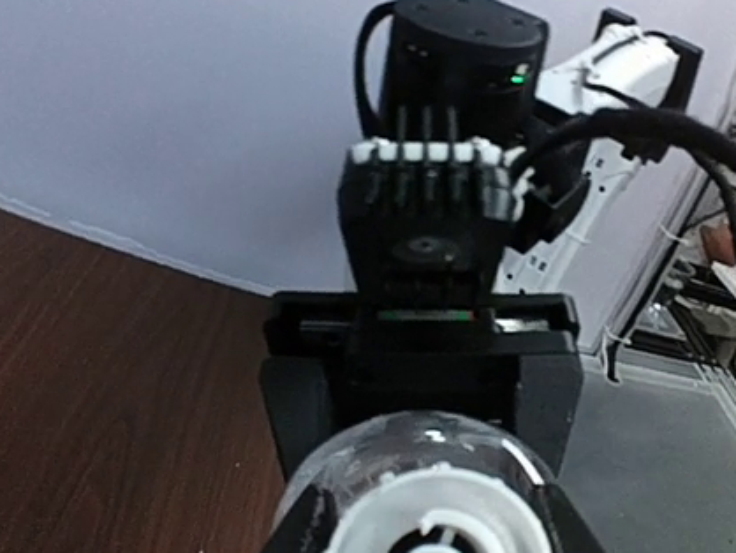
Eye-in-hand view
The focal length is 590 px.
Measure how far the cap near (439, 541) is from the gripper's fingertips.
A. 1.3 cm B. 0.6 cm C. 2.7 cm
C

